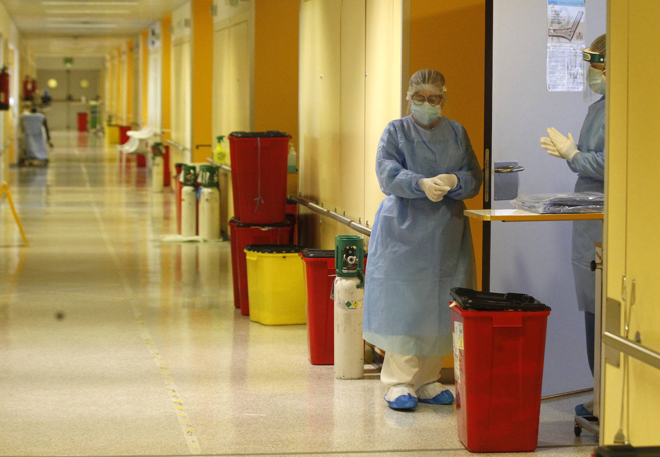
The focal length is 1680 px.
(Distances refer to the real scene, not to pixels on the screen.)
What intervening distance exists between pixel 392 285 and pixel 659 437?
3.20 metres

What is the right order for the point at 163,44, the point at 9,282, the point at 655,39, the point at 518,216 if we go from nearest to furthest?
1. the point at 655,39
2. the point at 518,216
3. the point at 9,282
4. the point at 163,44

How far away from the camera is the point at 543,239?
25.3ft

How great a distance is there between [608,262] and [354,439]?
92.8 inches

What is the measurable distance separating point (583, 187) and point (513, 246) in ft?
2.67

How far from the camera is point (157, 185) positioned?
27969mm

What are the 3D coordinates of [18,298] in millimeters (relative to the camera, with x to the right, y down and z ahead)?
(-2235, 504, 12016)

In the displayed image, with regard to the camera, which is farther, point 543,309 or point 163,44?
point 163,44

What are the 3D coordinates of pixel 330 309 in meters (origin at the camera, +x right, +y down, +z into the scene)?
(0.00, 0.43, 8.89)

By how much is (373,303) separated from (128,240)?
1073 centimetres

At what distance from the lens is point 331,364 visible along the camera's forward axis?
898cm

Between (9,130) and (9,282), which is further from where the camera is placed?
(9,130)

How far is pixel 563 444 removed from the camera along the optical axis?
6.63 metres

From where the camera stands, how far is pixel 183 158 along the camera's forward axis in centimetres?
2659

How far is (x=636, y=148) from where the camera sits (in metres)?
4.25

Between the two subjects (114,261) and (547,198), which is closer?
(547,198)

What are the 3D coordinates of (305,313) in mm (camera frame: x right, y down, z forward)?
(-158, 545, 10727)

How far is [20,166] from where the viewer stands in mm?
37187

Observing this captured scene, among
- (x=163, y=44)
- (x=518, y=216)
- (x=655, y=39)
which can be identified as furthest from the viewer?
(x=163, y=44)

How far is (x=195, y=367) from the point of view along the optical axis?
876 centimetres

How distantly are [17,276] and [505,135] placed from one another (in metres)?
6.98

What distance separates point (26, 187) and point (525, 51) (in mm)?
21707

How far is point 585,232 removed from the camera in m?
7.04
